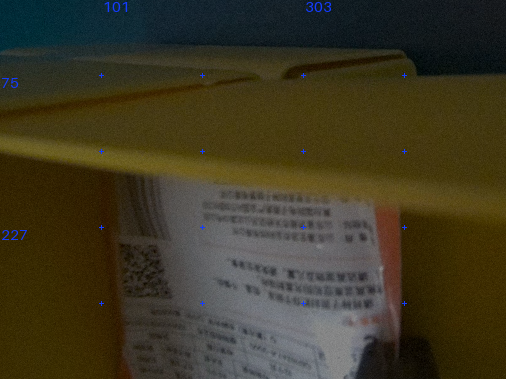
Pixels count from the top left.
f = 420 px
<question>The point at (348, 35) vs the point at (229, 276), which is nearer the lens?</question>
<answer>The point at (229, 276)</answer>
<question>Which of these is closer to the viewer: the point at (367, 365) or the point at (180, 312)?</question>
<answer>The point at (367, 365)</answer>
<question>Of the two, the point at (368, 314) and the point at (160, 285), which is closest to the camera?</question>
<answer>The point at (368, 314)</answer>
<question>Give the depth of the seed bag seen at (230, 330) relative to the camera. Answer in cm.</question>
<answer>~11.4 centimeters</answer>
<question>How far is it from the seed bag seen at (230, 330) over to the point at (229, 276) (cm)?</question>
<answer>~1.4 centimeters</answer>
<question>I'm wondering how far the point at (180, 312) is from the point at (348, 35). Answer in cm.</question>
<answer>~12.3 centimeters</answer>
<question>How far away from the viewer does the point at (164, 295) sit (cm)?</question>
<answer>~12.4 centimeters</answer>
